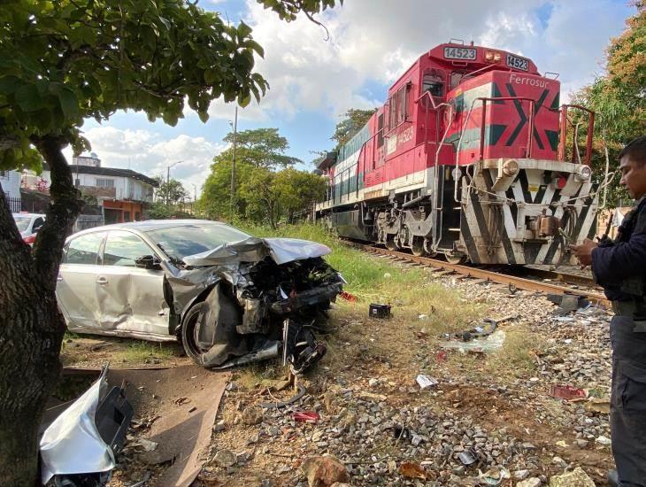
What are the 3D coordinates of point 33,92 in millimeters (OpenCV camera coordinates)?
(-867, -451, 1335)

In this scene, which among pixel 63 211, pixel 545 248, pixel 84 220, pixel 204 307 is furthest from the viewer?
pixel 84 220

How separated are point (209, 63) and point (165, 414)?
9.19ft

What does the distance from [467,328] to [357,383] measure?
2.12 metres

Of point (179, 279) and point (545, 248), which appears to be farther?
point (545, 248)

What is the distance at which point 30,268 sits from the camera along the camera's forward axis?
1972 millimetres

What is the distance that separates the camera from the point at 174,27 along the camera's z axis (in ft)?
6.35

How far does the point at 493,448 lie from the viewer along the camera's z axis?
2.75 meters

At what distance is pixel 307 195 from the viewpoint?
2064 centimetres

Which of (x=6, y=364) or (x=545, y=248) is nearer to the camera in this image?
(x=6, y=364)

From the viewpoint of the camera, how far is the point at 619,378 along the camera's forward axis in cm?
207

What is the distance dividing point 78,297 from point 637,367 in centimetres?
524

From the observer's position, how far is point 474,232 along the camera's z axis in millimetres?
7680

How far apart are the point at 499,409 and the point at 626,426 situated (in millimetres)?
1283

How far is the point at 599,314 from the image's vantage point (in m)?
5.50

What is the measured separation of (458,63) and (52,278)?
8.77m

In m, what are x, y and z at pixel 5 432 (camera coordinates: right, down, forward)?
(-1.46, 0.87, 2.05)

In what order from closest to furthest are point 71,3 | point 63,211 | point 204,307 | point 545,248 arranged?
1. point 71,3
2. point 63,211
3. point 204,307
4. point 545,248

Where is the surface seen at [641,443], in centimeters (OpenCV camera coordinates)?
(141, 89, 198)

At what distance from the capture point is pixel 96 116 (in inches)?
99.2

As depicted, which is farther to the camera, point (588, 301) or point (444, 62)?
point (444, 62)

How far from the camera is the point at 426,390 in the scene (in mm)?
3580

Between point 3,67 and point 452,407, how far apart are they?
10.7 ft
